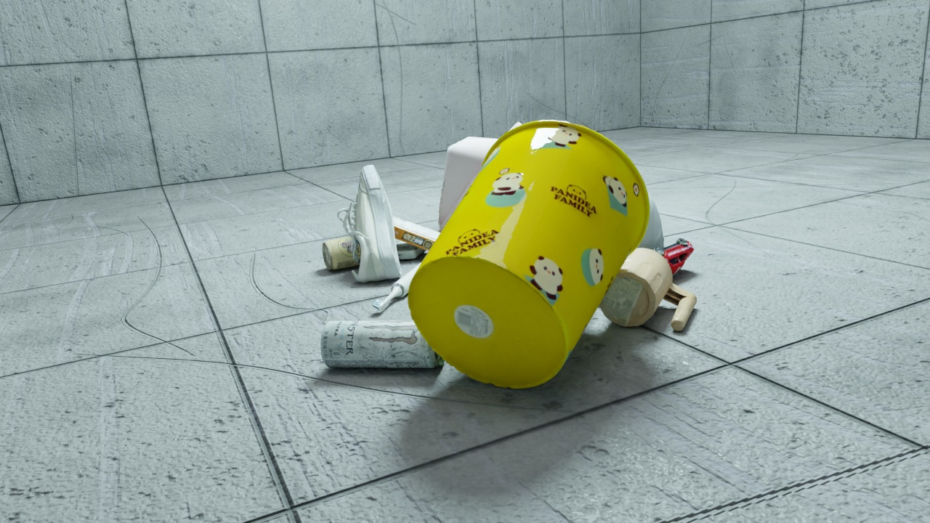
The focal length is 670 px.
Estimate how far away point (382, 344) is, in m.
0.79
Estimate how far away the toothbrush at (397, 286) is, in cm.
110.4
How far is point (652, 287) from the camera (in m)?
0.87
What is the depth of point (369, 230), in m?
1.18
